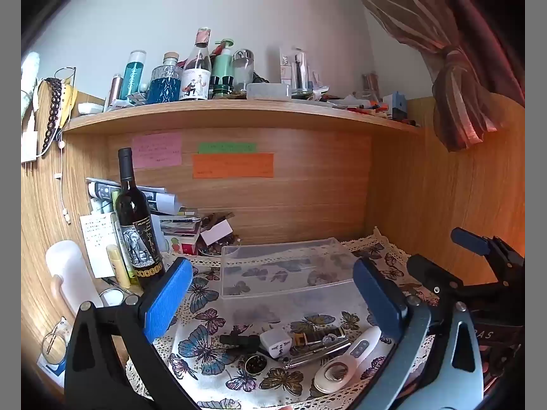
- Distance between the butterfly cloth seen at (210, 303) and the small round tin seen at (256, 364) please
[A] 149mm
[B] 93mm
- [A] 149mm
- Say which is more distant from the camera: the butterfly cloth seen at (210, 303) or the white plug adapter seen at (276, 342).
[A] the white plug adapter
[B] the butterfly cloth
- [B] the butterfly cloth
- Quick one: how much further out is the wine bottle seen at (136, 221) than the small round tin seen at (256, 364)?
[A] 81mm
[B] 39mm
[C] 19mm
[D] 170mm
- [A] 81mm
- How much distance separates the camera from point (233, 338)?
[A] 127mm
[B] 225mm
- [B] 225mm
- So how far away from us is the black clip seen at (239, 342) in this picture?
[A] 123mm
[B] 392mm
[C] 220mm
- [C] 220mm
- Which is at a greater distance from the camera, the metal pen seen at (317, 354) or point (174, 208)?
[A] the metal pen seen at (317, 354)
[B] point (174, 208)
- [B] point (174, 208)
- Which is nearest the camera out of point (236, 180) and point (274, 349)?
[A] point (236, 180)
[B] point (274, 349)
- [B] point (274, 349)
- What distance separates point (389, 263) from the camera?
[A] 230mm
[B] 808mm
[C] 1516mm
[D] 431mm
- [D] 431mm
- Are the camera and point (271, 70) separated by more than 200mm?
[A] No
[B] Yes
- [B] Yes
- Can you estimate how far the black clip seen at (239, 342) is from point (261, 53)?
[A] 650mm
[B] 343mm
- [A] 650mm
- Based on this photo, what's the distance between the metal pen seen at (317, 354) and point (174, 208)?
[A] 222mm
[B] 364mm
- [B] 364mm
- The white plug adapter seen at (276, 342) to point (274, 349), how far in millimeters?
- 12mm
